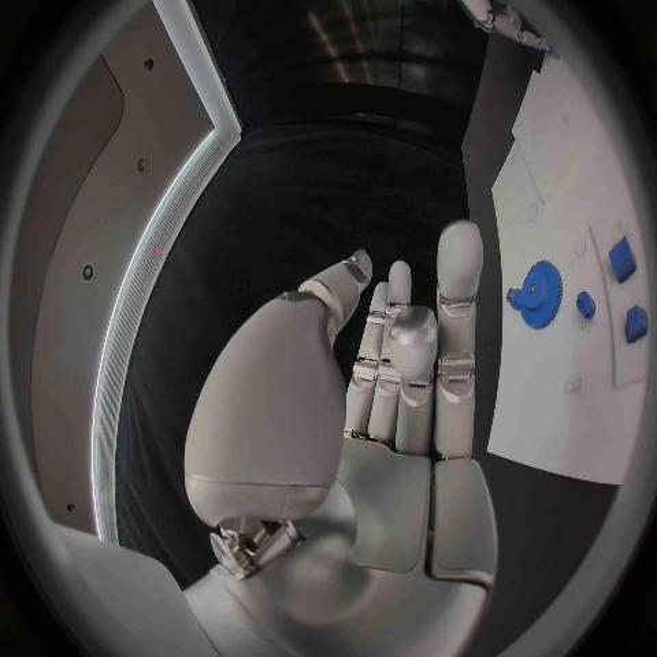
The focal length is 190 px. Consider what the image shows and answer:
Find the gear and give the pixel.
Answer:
(541,288)

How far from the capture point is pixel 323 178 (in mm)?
735

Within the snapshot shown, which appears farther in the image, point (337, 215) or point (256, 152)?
point (256, 152)

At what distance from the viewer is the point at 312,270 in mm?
626

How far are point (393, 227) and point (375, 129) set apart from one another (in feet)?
1.97

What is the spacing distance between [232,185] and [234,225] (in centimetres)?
37.4

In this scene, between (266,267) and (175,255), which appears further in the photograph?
(175,255)

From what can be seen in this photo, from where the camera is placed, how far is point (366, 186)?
0.66m

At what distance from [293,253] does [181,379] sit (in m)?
0.69

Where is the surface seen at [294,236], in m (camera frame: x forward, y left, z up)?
(0.687, 0.140, 0.293)

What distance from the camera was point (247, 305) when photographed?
2.187 ft

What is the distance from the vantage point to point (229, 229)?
2.729 feet

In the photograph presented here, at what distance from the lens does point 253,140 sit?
1094 mm

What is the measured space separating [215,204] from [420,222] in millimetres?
1181

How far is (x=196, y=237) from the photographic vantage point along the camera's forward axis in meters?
0.93

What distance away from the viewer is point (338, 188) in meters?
0.69

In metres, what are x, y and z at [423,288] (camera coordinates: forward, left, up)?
(0.505, -0.275, 0.098)
